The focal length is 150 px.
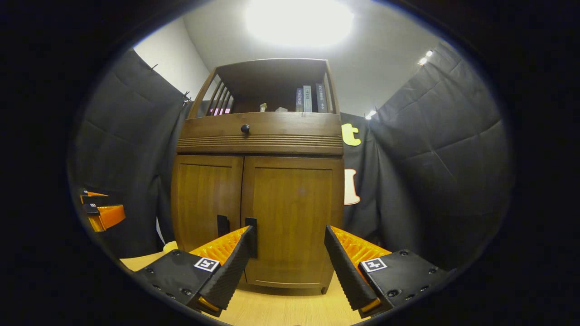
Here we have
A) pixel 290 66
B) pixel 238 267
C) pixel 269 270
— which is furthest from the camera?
pixel 290 66

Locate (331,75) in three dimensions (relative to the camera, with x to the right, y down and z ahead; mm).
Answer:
(176, -455, 512)

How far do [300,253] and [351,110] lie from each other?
162.1 centimetres

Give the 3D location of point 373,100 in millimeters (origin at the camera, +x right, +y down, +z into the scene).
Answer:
(1015, -924, 1415)

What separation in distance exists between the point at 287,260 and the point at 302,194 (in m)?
0.226

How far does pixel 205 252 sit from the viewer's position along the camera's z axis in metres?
0.078

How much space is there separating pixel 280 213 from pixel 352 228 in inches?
36.72

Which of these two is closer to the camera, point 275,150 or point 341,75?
point 275,150

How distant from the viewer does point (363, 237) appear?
0.956 m

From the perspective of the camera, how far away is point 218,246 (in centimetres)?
9.2

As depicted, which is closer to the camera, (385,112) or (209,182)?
(209,182)

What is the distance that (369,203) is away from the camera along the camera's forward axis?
1023 mm

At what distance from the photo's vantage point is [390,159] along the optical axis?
36.03 inches

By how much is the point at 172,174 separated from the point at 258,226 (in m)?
0.359

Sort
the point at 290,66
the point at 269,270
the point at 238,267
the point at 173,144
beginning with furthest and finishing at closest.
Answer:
1. the point at 173,144
2. the point at 290,66
3. the point at 269,270
4. the point at 238,267

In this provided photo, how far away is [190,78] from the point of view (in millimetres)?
1044

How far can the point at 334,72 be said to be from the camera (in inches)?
53.77

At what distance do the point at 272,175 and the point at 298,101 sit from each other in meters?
0.458

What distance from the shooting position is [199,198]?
0.370 meters

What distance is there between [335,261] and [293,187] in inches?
11.15

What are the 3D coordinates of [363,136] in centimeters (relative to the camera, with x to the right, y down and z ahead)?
(70.7, -33.1, 127.2)

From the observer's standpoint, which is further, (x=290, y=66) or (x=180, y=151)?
(x=290, y=66)

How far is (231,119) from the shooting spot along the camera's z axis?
0.426 m
